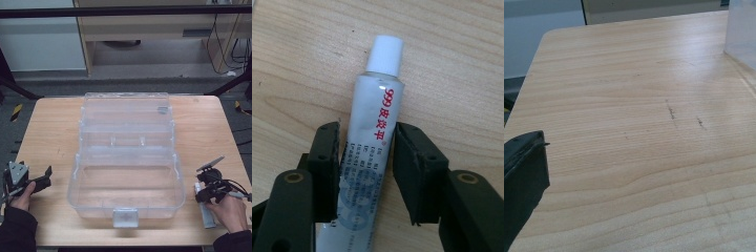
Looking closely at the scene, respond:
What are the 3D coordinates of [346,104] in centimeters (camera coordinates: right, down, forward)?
(-1.6, -1.1, 11.5)

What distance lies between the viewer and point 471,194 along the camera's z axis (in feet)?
0.210

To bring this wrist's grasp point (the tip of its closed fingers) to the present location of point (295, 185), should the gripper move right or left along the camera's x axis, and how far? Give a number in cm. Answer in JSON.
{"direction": "left", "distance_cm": 1.7}

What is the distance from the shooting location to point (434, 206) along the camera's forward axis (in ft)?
0.251

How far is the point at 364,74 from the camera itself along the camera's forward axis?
10.0cm

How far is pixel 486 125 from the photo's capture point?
123 millimetres

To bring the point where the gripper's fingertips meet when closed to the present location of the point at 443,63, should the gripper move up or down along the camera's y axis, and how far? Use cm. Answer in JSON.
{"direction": "up", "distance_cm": 3.7}

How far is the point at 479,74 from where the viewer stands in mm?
120

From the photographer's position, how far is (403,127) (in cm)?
9.1

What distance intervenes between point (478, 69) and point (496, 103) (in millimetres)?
19

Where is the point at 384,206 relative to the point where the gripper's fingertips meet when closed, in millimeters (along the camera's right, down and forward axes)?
(10, 36, 9)

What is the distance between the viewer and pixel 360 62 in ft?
0.375

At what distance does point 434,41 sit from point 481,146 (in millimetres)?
58

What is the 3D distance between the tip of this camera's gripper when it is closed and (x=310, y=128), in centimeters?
2.9

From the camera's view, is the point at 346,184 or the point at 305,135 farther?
the point at 305,135

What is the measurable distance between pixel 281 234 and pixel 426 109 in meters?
0.091

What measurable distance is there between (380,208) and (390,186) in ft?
0.042

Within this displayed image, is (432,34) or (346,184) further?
(432,34)

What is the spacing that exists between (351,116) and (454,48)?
0.064 meters

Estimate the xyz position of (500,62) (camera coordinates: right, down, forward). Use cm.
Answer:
(5.9, -3.1, 12.1)

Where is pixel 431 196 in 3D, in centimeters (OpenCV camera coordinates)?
(1.6, 2.2, 7.5)

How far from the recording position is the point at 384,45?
0.100 metres

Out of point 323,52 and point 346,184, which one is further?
point 323,52

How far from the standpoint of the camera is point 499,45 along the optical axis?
12.0 cm

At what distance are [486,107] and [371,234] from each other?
0.276 ft
